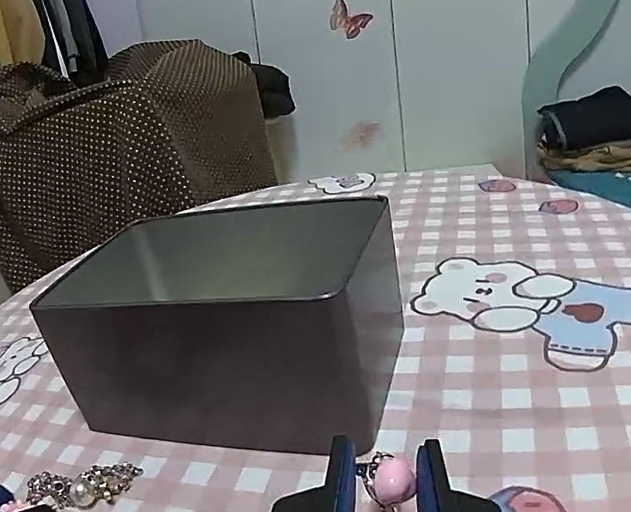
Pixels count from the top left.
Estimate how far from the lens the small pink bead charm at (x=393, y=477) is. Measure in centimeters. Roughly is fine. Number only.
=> 12
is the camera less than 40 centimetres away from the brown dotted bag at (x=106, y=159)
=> no
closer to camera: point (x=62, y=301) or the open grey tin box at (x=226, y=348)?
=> open grey tin box at (x=226, y=348)
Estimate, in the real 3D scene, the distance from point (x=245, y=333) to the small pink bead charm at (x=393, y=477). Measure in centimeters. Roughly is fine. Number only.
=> 8
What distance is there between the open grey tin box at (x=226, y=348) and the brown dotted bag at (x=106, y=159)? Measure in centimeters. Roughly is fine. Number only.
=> 78
